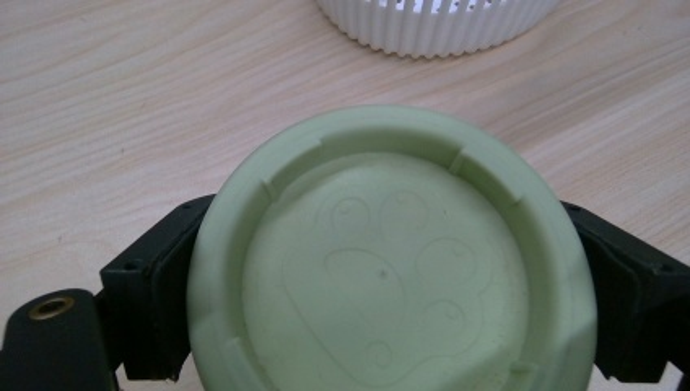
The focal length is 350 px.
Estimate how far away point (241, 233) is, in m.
0.07
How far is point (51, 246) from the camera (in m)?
0.15
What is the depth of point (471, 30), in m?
0.17
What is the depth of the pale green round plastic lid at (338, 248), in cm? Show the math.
Actual size ≈ 7.5 cm
Opposite edges: (196, 248), (581, 248)
Apparent size = 581 - 196 = 385 px
Distance = focal length * actual size / apparent size = 350 * 7.5 / 385 = 6.8 cm
